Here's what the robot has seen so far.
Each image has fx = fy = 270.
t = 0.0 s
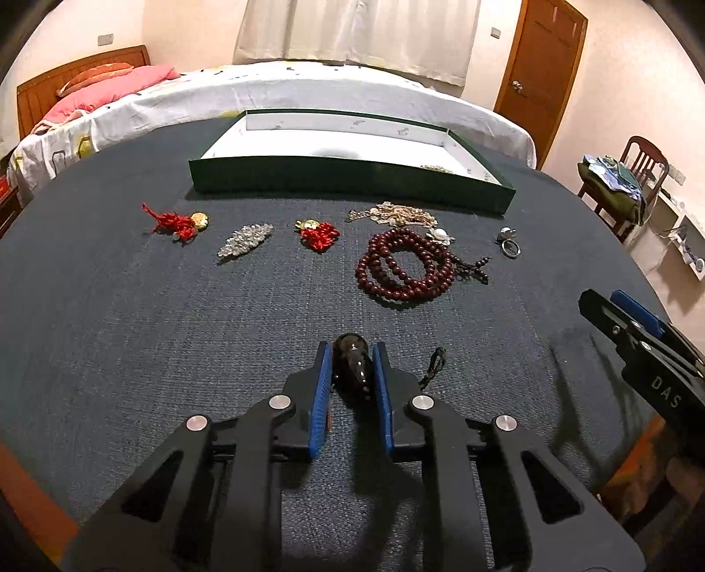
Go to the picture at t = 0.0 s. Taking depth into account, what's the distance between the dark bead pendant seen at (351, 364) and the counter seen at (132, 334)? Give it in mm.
129
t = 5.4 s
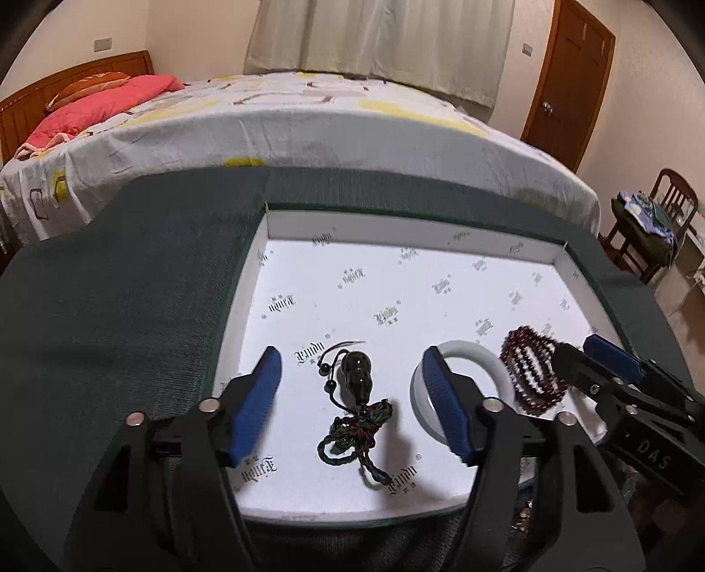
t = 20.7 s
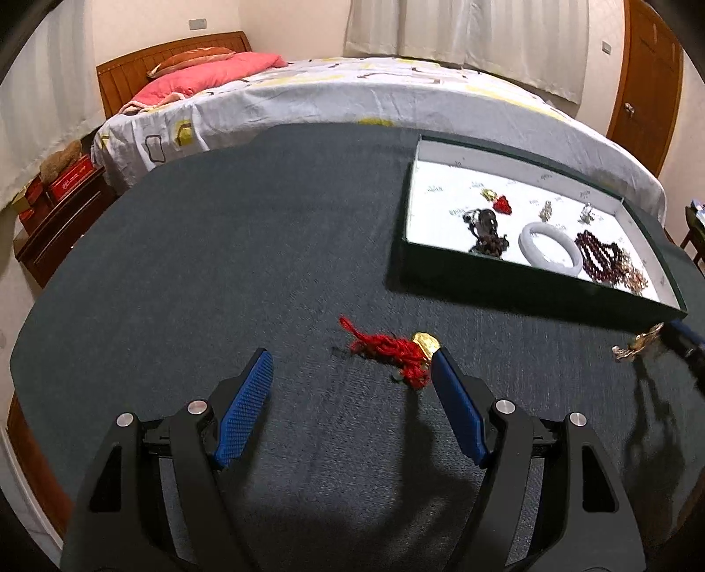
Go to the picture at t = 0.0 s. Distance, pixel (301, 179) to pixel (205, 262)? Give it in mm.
112
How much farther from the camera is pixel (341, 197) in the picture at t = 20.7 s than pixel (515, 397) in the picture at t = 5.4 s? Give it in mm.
106
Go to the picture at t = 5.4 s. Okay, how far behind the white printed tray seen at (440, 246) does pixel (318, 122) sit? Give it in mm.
139
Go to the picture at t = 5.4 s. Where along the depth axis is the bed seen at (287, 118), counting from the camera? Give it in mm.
377
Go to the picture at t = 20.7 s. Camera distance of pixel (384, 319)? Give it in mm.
166
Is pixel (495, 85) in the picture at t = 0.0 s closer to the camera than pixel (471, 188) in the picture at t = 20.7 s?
no
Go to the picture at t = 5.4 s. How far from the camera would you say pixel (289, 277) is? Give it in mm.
200
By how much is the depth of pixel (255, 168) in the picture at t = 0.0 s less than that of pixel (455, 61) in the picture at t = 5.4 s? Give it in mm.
995
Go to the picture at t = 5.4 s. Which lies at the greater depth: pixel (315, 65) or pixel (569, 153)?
pixel (569, 153)
